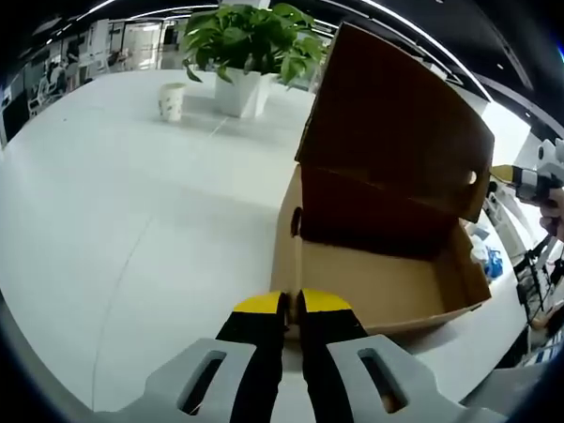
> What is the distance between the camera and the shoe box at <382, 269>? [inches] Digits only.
9.3
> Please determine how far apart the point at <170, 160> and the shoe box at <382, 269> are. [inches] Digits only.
14.4
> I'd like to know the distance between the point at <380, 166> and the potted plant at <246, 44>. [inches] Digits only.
14.0
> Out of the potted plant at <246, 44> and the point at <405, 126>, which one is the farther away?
potted plant at <246, 44>
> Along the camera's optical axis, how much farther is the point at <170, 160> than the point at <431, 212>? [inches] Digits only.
2.4
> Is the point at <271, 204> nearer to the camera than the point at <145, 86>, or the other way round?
point at <271, 204>
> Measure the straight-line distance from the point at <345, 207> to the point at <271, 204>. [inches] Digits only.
4.1
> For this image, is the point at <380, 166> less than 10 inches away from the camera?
yes
